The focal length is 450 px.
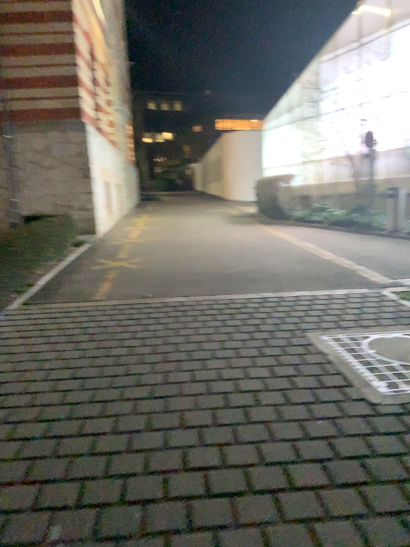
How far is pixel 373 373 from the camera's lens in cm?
330

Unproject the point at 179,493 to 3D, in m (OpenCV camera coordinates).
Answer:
(-0.11, 1.04, 2.10)

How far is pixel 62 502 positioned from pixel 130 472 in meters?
0.34

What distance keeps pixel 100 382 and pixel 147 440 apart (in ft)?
2.88

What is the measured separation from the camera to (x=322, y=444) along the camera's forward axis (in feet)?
8.09

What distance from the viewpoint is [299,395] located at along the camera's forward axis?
3033mm

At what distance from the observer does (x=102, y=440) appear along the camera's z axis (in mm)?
2551

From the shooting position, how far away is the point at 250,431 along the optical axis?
2.61 metres

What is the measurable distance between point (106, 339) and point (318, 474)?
2440 millimetres

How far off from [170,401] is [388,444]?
52.3 inches

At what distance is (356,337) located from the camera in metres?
4.03

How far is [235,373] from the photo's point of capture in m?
3.40

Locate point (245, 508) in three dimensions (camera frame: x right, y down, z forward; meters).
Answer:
(0.18, 1.06, 2.00)

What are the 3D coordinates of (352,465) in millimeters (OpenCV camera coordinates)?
(742, 992, 2277)

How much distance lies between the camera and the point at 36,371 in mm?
3484

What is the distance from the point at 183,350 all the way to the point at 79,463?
1635 mm

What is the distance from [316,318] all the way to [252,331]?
30.0 inches

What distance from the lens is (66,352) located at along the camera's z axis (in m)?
3.86
